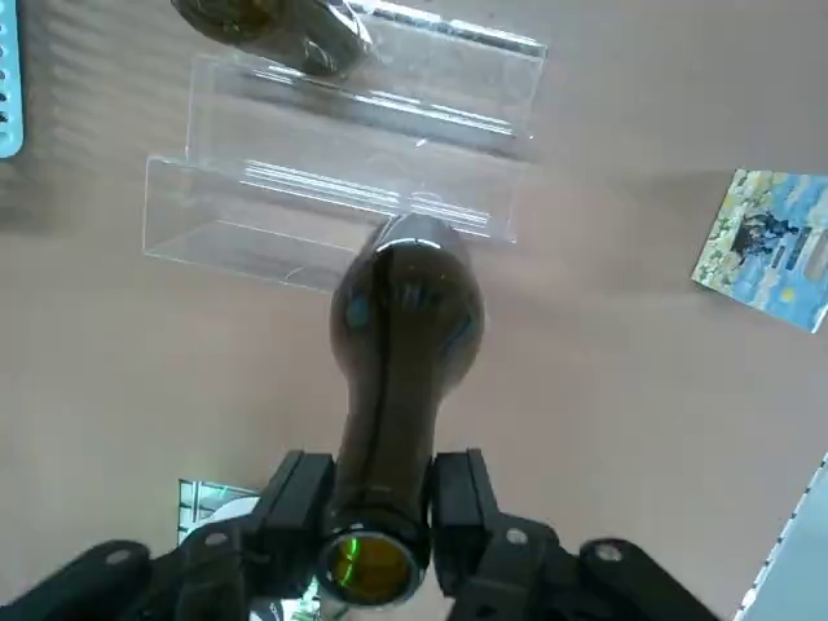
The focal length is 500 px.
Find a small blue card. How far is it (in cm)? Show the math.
Location: (763, 258)
Edges: (753, 306), (807, 175)
Size in the image = √((807 - 753)² + (306 - 175)²) = 142 px
Real size ≈ 11.9 cm
Distance from the camera = focal length × real size / size in the image = 500 × 11.9 / 142 = 41.9 cm
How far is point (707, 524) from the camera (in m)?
0.642
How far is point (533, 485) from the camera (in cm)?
63.0
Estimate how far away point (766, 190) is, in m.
0.464
